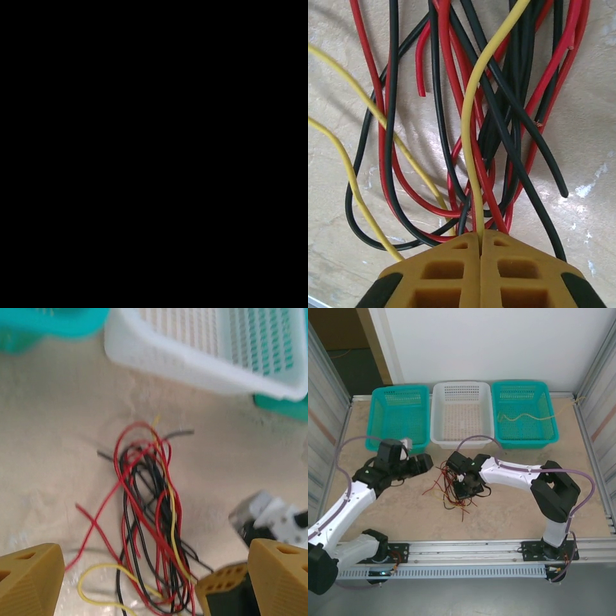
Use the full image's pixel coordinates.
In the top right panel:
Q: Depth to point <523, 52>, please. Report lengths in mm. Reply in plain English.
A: The depth of point <523, 52> is 85mm.
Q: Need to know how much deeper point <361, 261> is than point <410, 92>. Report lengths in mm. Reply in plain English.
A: From the camera, point <361, 261> is more distant than point <410, 92> by 56mm.
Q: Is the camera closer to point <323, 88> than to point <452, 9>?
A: no
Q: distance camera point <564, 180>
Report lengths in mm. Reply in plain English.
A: The camera's distance to point <564, 180> comes out to 112mm.
